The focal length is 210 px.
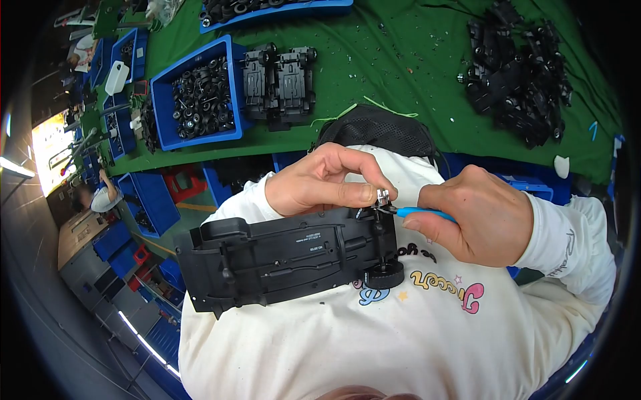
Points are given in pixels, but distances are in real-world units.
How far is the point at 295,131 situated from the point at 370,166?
0.47 m

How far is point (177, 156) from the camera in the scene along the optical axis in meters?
0.85

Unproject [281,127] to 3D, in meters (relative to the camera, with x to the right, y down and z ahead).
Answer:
(-0.106, -0.208, 0.598)

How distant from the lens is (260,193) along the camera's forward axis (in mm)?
209

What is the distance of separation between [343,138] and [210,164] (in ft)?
3.12

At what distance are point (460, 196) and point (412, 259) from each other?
92 mm

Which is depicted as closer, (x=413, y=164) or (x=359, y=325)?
(x=359, y=325)

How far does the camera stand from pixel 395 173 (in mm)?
302

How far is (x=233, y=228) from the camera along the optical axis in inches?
6.24

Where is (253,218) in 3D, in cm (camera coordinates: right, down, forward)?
(-7.0, 2.5, 22.2)

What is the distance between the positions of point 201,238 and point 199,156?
830 mm

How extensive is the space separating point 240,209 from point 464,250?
8.89 inches

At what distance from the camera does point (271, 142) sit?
0.65 m

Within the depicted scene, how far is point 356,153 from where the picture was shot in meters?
0.19

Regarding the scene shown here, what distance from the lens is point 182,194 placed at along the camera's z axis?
2026 millimetres

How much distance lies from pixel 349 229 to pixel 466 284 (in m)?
0.15

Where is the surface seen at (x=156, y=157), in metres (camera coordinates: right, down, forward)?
(-0.921, -0.219, 0.911)

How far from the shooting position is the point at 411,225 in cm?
14.4

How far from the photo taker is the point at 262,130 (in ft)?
2.09
